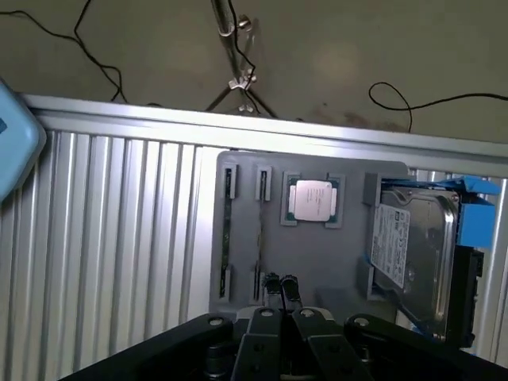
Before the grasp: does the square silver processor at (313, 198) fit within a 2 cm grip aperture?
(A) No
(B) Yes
(A) No

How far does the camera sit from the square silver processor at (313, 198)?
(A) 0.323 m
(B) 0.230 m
(A) 0.323 m

